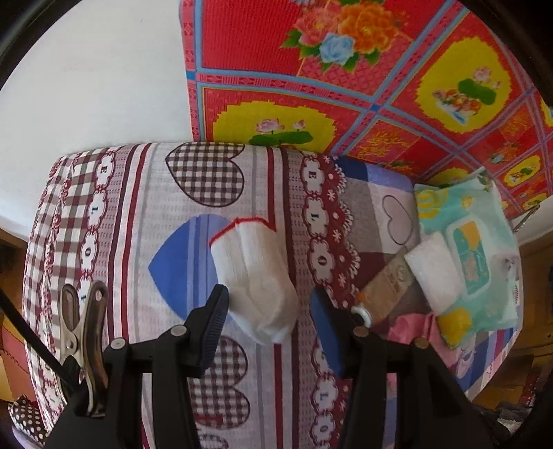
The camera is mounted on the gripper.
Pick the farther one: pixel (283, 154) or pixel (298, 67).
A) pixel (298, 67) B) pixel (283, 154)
B)
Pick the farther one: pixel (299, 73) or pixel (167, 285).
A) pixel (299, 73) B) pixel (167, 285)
B)
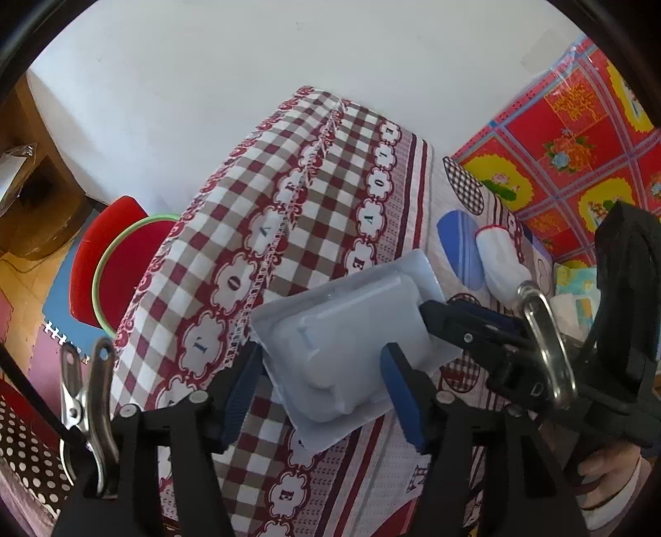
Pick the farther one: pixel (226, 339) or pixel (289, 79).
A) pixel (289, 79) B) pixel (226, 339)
A)
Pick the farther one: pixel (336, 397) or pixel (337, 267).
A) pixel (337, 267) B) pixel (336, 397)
A)
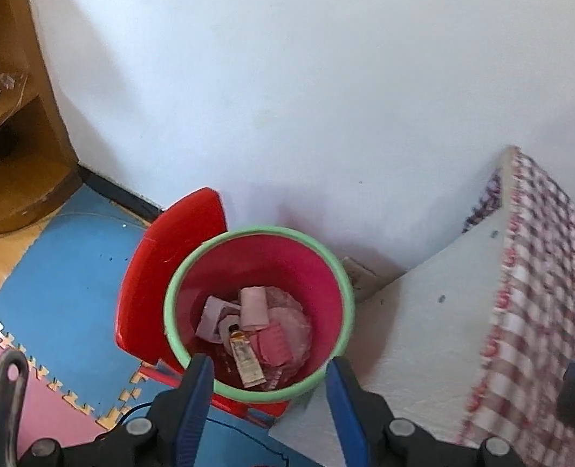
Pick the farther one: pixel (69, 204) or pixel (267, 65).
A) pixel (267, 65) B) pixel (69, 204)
B)
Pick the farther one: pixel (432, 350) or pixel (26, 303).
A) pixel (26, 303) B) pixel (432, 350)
A)
